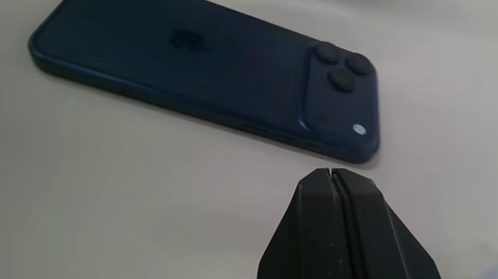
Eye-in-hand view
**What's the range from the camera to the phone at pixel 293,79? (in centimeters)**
~19.9 centimeters

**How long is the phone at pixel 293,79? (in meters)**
~0.167 meters

